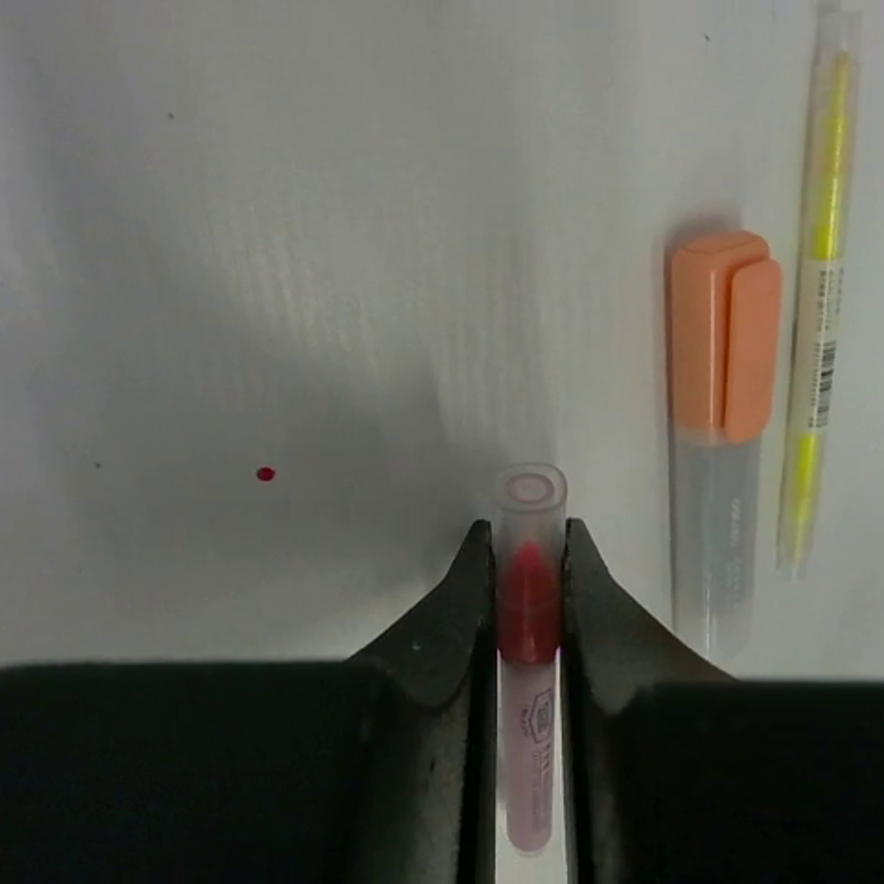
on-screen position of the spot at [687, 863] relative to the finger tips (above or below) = Below.
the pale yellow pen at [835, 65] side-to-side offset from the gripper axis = Right 7.0 centimeters.
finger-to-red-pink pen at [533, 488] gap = 1.5 centimeters.
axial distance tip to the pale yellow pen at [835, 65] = 9.1 centimeters.
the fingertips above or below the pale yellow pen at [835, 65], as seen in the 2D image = Below.
